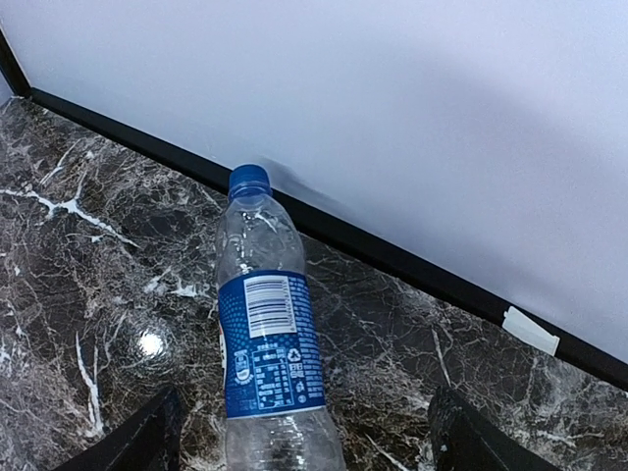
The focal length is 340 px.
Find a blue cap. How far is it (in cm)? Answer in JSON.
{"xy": [249, 177], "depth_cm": 23.0}
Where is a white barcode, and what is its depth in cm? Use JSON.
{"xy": [267, 291], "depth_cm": 18.1}
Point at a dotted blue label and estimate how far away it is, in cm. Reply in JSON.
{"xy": [273, 372], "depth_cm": 16.2}
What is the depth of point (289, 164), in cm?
26.8
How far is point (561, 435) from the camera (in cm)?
17.8
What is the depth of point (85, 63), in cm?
28.8
